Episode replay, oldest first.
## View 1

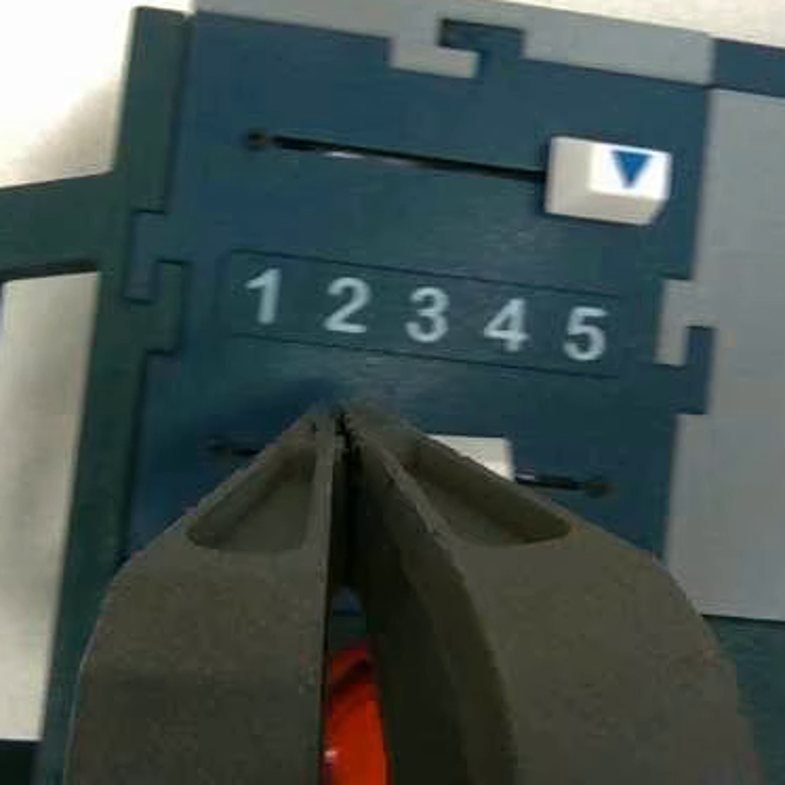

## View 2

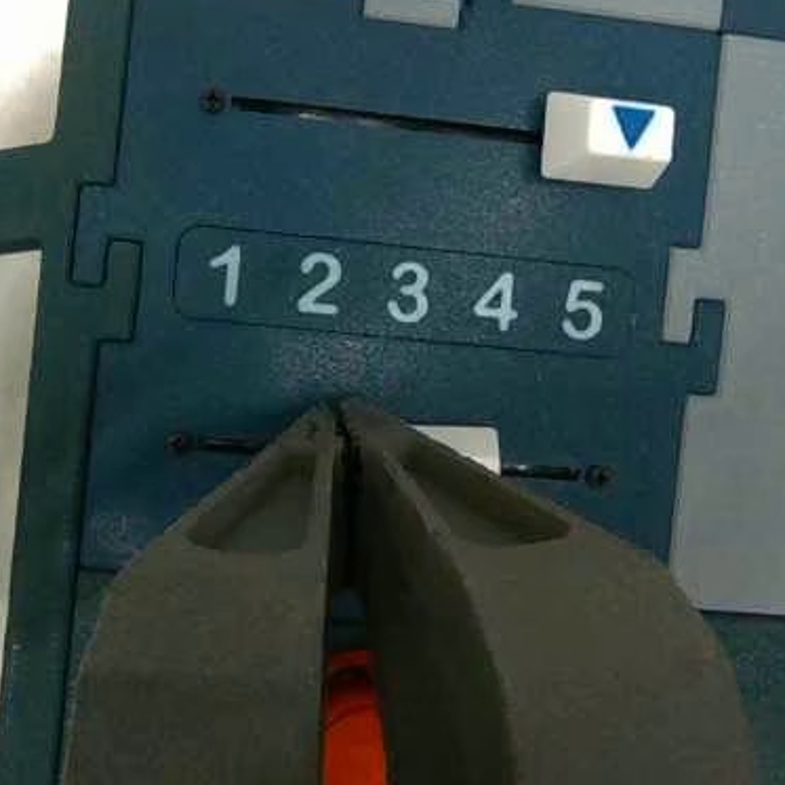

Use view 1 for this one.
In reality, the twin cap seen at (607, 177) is 2.0 cm wide.
